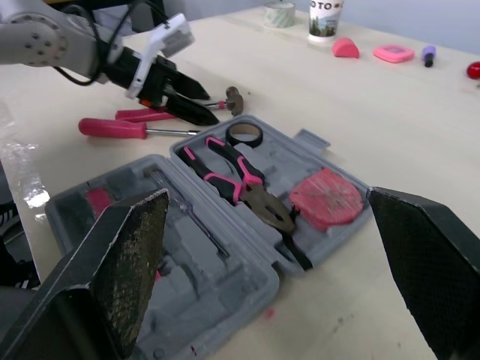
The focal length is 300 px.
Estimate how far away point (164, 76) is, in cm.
37.1
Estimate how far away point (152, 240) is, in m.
0.084
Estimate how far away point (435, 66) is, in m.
0.548
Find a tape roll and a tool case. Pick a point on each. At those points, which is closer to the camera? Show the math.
Tape roll: at (279, 13), depth ≈ 71.0 cm
Tool case: at (219, 280), depth ≈ 21.2 cm
Compare the depths: 21.2 < 71.0
Answer: tool case
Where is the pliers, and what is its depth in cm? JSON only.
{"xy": [262, 202], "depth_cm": 26.4}
